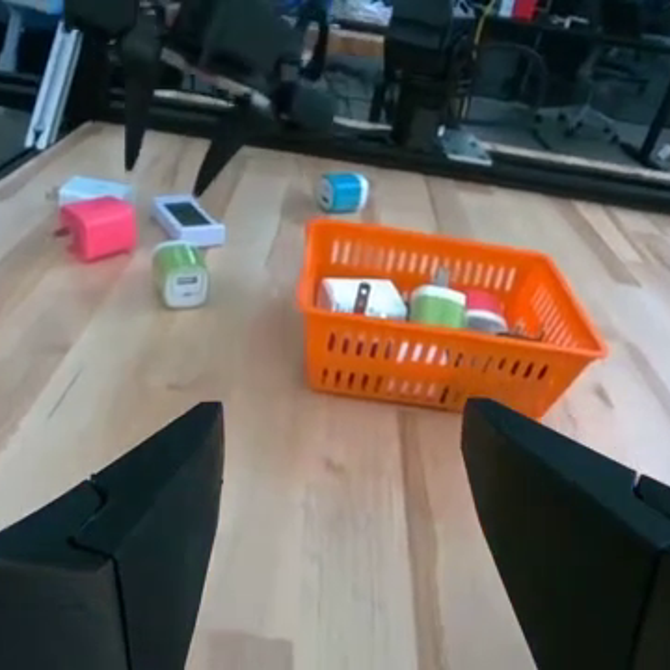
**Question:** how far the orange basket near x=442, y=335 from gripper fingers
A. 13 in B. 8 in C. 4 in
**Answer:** B.

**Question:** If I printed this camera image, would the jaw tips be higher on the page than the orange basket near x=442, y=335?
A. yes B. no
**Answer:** B.

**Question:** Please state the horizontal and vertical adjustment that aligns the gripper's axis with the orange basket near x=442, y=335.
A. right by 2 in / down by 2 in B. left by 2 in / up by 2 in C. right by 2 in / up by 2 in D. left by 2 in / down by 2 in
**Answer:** A.

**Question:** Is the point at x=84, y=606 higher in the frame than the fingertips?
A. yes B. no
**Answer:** B.

